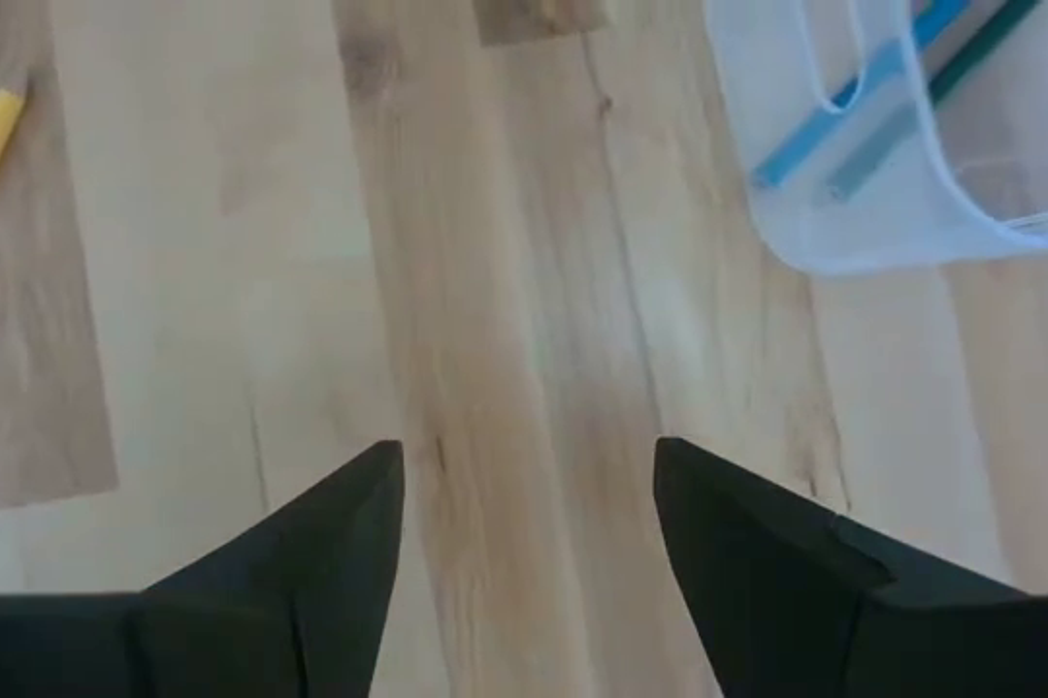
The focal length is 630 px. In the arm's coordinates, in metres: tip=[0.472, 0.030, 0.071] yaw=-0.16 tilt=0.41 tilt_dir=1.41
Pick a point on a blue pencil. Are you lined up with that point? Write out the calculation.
Blue pencil: at (866, 88)
Where the gripper would land: (503, 428)
Gap right in the picture ≈ 0.113 m
Gap up in the picture ≈ 0.107 m
Picture right, in the arm's axes = (cos(yaw), sin(yaw)) = (cos(-0.16), sin(-0.16)) = (0.987, -0.159)
Picture up, in the arm's axes = (-sin(yaw), cos(yaw)) = (0.159, 0.987)
Move = gap right × picture right + gap up × picture up = 0.113 × (0.987, -0.159) + 0.107 × (0.159, 0.987) = (0.129, 0.088) m
Target = tip + move = (0.472, 0.030) + (0.129, 0.088) = (0.601, 0.118) m
Length of the move = √(0.129² + 0.088²) = 0.156 m
Lined up (within 0.02 m)? 0.156 ≥ 0.02, so no
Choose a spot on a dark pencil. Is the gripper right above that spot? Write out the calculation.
Dark pencil: at (942, 88)
Where the gripper would land: (503, 428)
Gap right in the picture ≈ 0.135 m
Gap up in the picture ≈ 0.106 m
Picture right, in the arm's axes = (cos(yaw), sin(yaw)) = (cos(-0.16), sin(-0.16)) = (0.987, -0.159)
Picture up, in the arm's axes = (-sin(yaw), cos(yaw)) = (0.159, 0.987)
Move = gap right × picture right + gap up × picture up = 0.135 × (0.987, -0.159) + 0.106 × (0.159, 0.987) = (0.150, 0.083) m
Target = tip + move = (0.472, 0.030) + (0.150, 0.083) = (0.622, 0.113) m
Length of the move = √(0.150² + 0.083²) = 0.171 m
Lined up (within 0.02 m)? 0.171 ≥ 0.02, so no
